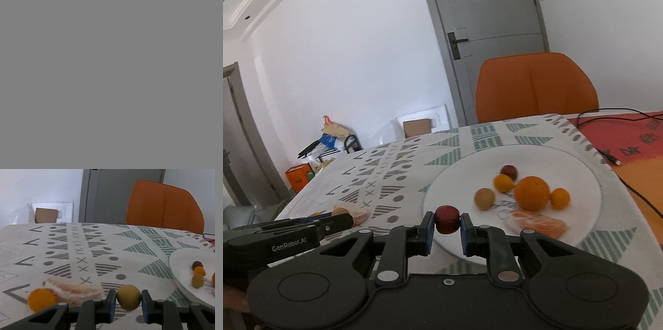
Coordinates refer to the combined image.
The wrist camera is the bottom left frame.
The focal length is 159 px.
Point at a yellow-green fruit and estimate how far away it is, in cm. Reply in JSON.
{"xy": [128, 297], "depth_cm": 13.2}
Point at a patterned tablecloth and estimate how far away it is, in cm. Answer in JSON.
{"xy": [88, 246], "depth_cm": 34.2}
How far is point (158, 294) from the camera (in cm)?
25.2
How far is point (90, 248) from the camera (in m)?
0.335
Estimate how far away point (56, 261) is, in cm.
26.8
